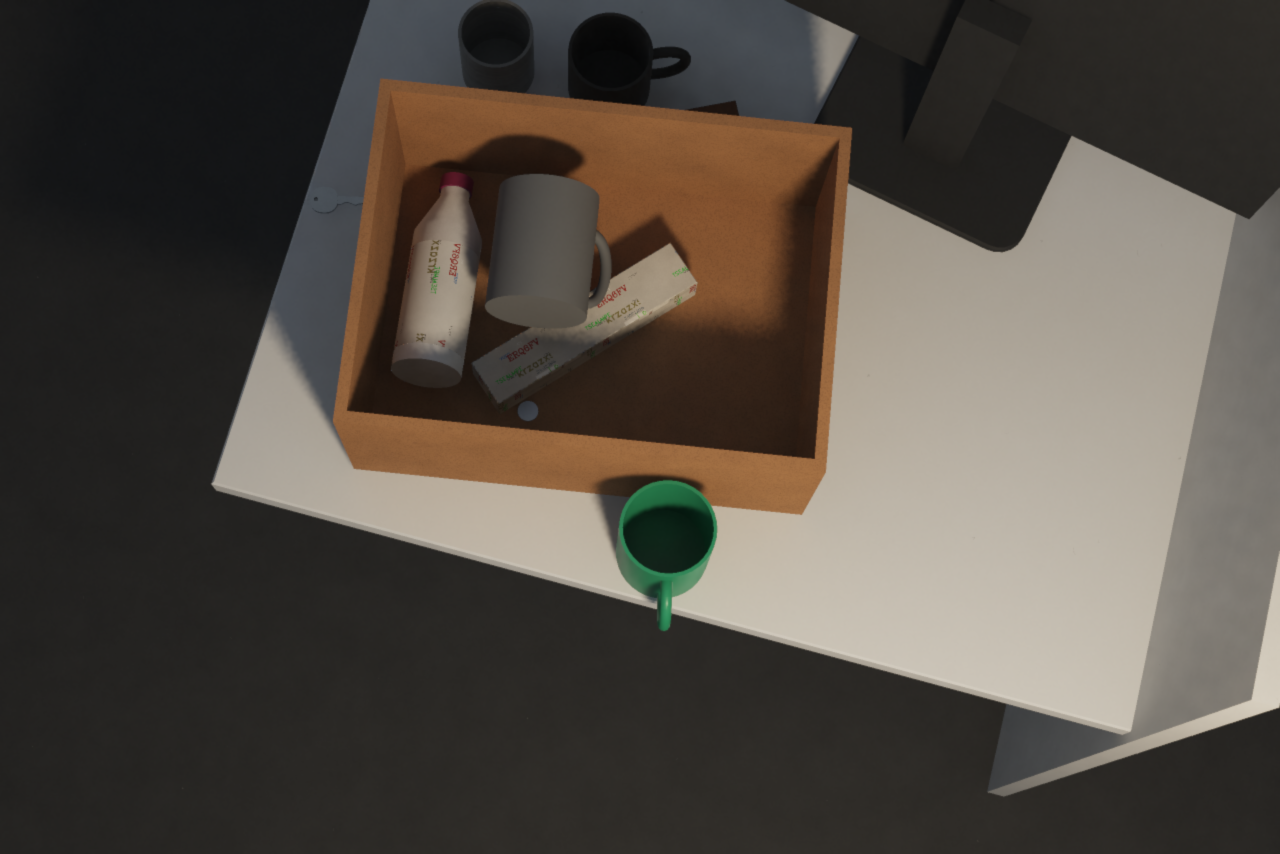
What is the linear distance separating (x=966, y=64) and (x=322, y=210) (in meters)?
0.595

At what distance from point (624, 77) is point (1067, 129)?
1.358ft

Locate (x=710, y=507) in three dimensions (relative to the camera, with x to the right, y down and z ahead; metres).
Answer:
(0.059, 0.067, 1.689)

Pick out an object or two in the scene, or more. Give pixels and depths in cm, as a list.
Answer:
- bottle (439, 290): 176.3 cm
- monitor (1065, 74): 167.7 cm

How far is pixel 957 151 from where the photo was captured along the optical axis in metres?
1.839

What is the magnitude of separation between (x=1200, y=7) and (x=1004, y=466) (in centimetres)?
48.1

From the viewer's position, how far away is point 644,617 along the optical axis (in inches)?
93.89

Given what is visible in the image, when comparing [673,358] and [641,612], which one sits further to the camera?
[641,612]

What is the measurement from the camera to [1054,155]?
1884mm

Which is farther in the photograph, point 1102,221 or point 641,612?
point 641,612

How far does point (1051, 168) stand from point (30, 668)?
1.291 metres

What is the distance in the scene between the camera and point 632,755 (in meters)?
2.345

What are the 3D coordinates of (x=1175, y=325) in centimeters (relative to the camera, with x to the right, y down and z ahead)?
(49.1, -9.3, 185.8)

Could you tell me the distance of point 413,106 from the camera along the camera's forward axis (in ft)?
5.683

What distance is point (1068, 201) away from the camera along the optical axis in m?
1.884

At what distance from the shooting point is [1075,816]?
2346mm

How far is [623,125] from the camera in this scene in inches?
68.03
